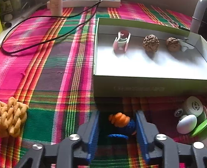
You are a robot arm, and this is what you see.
- I want to know how far the power strip located at x=88, y=1 is from the camera. Reply in plain English.
- I'd say 343 millimetres.
- I want to know how far point x=94, y=122 is from the camera. Reply in plain English.
- I'd say 100 millimetres.
- I want to know how far point x=20, y=119 is from the camera. Reply in plain English.
- I'd say 110 millimetres.
- I want to know how far point x=110, y=44 is from the camera. Reply in plain English.
- I'd say 209 millimetres.
